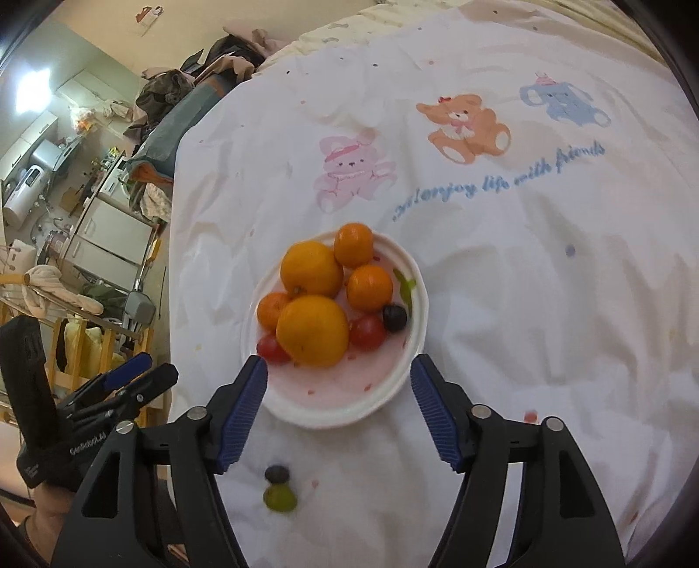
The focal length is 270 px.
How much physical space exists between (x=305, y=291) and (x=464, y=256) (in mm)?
144

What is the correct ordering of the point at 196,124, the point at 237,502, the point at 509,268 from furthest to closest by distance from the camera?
the point at 196,124 → the point at 237,502 → the point at 509,268

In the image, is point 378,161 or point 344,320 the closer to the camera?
point 344,320

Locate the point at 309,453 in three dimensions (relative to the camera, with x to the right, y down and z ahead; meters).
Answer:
(-0.027, 0.150, 0.216)

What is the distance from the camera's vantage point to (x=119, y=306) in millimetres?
1690

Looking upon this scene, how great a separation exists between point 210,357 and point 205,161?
15.18 inches

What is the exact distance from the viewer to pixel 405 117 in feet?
0.970

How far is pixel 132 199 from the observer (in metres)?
0.695

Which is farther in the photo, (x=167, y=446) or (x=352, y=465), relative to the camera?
(x=352, y=465)

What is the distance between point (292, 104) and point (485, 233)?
18.44 inches

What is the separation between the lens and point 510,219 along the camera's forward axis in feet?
0.653

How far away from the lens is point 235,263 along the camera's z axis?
1.156ft

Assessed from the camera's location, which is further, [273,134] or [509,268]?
[273,134]

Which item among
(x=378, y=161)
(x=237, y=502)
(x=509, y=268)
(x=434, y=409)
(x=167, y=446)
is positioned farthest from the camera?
(x=378, y=161)

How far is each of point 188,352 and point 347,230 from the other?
265 millimetres

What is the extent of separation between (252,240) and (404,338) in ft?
0.801

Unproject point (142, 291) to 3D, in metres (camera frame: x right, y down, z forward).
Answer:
(-1.707, 0.003, 1.891)

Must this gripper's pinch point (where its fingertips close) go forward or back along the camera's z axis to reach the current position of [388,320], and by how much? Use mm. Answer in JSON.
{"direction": "forward", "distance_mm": 86}

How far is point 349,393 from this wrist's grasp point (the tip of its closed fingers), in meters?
0.105

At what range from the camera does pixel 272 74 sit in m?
0.559

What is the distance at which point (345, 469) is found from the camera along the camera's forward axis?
193 millimetres

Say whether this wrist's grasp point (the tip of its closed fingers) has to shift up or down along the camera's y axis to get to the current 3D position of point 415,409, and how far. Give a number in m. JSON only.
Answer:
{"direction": "down", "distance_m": 0.054}

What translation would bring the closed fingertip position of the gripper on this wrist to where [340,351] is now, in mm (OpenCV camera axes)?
(1, 15, 94)

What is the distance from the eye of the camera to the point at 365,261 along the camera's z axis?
238mm

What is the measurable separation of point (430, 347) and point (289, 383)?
141 mm

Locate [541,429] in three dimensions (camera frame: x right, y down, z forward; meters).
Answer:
(0.067, 0.046, 0.062)

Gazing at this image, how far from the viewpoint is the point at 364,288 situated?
8.83 inches
